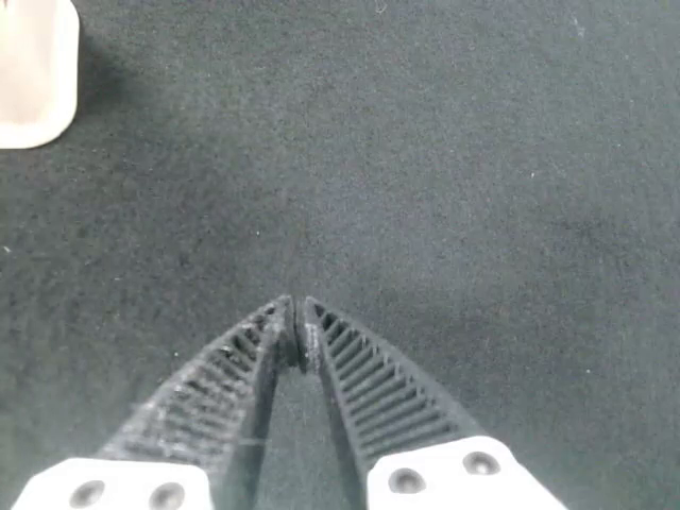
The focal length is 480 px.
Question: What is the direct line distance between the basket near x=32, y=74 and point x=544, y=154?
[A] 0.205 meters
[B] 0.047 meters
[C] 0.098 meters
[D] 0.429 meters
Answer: [A]

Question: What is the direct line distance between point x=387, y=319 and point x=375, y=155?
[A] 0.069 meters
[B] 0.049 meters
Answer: [A]

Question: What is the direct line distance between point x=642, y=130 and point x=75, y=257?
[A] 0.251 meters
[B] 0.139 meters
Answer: [A]

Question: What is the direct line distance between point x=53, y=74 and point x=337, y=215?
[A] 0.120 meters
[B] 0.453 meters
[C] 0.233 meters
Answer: [A]

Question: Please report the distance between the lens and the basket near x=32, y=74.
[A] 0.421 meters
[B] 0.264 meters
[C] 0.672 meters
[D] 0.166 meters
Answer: [D]

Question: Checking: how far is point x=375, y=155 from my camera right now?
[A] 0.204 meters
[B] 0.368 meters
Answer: [A]

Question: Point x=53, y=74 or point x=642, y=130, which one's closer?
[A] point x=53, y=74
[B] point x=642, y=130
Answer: [A]

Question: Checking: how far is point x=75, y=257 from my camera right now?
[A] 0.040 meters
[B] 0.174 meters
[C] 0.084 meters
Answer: [B]

